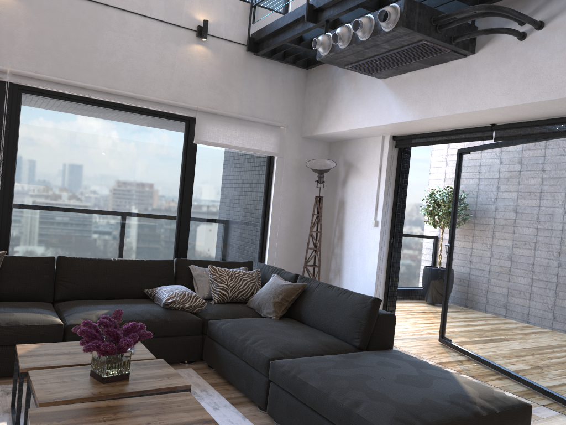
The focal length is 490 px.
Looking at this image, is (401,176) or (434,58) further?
(401,176)

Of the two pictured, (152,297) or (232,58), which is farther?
(232,58)

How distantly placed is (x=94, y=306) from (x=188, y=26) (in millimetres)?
2777

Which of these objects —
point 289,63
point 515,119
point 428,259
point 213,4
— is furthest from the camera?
point 428,259

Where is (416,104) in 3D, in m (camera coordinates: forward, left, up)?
(4.01, -1.09, 0.94)

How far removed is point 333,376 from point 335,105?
3.12m

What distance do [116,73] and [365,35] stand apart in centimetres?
229

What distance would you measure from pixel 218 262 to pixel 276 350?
5.63ft

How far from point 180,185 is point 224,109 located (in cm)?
88

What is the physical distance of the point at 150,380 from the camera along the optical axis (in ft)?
7.58

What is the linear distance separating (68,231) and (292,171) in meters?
2.37

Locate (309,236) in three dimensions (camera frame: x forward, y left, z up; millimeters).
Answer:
(5337, -292, -174)

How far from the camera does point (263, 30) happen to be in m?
4.83

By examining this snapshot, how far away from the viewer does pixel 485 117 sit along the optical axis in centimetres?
369

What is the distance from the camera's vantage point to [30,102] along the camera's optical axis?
4.16 metres

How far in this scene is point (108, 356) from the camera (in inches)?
87.3

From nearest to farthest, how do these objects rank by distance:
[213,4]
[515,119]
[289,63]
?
[515,119], [213,4], [289,63]

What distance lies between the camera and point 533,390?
12.9ft

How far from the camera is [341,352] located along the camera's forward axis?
3.16 metres

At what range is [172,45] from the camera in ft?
15.3

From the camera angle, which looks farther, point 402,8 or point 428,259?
point 428,259

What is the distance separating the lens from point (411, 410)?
7.24ft

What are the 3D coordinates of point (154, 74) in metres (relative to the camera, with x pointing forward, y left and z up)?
(4.59, 1.20, 1.36)
